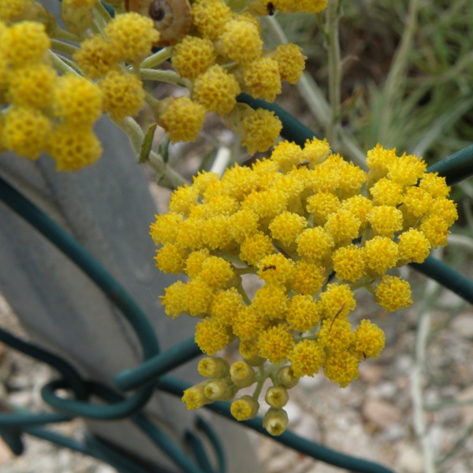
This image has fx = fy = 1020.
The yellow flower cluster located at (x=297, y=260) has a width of 4.0 cm.
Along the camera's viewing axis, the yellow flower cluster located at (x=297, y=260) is 14.6 cm out.
